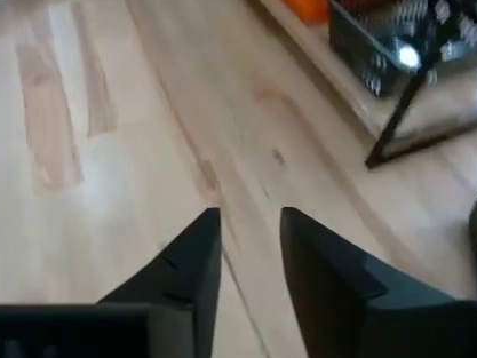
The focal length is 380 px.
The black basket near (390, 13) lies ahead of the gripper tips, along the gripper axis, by 12 in.
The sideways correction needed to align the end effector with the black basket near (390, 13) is 6 in to the right.
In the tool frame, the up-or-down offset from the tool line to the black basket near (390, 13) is 3 in up.
